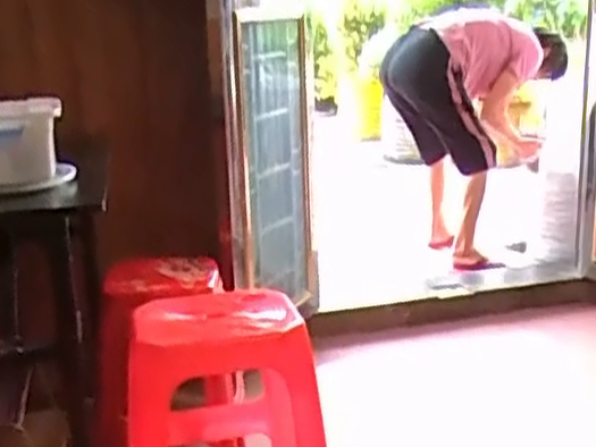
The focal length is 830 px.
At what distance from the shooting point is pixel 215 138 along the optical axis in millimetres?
2179

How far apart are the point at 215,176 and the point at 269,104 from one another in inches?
10.78

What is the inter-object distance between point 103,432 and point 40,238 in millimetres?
695

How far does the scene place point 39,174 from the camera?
1.41 meters

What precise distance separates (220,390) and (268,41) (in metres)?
0.91

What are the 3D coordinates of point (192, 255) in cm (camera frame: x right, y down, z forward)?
(-27.9, 8.5, 220.6)

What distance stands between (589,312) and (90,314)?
173.6cm

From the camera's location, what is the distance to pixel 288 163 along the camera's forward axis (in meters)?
2.48

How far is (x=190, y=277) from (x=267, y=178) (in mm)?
509

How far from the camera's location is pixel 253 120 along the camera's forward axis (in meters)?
2.29

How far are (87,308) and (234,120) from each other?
2.217 ft

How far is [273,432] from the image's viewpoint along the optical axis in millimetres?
1898

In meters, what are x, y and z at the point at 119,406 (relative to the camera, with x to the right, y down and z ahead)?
(-0.397, 0.408, 1.858)

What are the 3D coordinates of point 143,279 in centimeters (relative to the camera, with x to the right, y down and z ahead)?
(-35.3, 12.8, 190.9)

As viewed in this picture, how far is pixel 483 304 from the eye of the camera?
2.88 metres

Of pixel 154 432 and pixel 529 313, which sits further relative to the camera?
pixel 529 313

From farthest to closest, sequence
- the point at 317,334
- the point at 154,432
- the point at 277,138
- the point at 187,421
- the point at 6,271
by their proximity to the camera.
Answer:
the point at 317,334 → the point at 277,138 → the point at 187,421 → the point at 154,432 → the point at 6,271

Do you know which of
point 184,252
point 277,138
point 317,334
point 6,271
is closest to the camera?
point 6,271

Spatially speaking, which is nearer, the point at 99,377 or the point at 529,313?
the point at 99,377

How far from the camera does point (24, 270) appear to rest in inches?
53.54

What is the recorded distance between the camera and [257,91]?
2262 mm

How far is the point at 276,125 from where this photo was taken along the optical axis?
239.0 cm

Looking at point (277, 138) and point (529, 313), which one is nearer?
point (277, 138)
